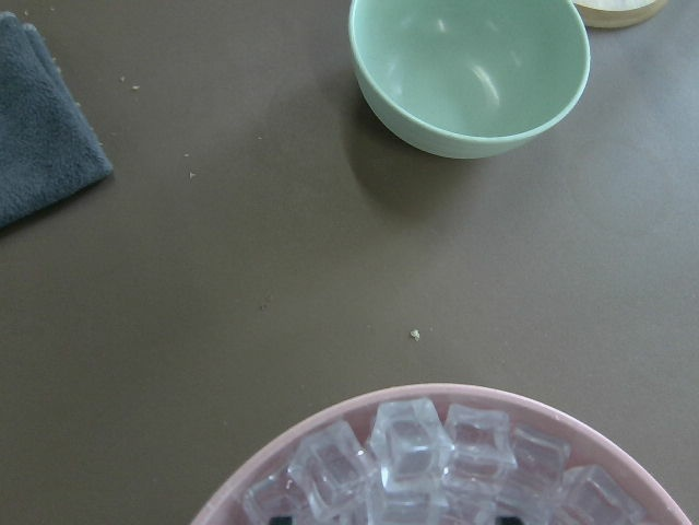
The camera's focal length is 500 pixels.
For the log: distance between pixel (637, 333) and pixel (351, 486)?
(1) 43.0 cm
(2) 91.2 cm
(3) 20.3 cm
(3)
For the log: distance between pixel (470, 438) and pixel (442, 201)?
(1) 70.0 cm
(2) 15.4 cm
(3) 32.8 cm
(2)
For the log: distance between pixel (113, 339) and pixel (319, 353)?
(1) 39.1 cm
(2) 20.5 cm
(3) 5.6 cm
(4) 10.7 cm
(4)
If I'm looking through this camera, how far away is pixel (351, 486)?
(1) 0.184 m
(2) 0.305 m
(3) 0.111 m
(1)
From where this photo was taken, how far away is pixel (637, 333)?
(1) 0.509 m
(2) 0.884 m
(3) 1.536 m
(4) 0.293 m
(4)
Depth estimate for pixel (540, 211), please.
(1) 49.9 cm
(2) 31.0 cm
(2)
